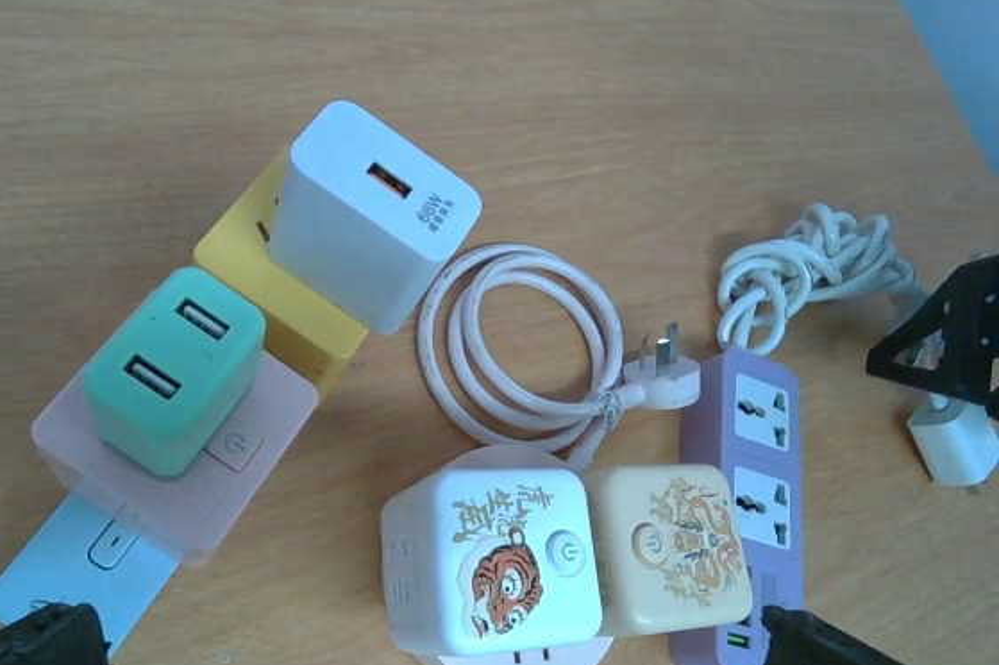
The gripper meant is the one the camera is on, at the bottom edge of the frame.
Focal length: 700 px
Q: Which way, up or down in the wrist camera picture, should the jaws move so they point straight at the white adapter @ <374, 217>?
A: Up
Q: how far the yellow block @ <310, 335> from gripper fingers
Roughly is fine.
A: Roughly 0.14 m
Q: Check whether the end effector's approach axis comes within 0.029 m of the green adapter @ <163, 383>. Return a boolean.
A: False
Q: To get my fingers lined up with the pink block @ <186, 513>, which way and how far do I move sideways? Roughly is fine.
A: Left by 0.07 m
Q: Side of the white adapter @ <374, 217> with respect to the end effector: left or right?
A: Left
Q: how far till the fingertips are even with the pink block @ <186, 513>
Roughly is fine.
A: Roughly 0.08 m
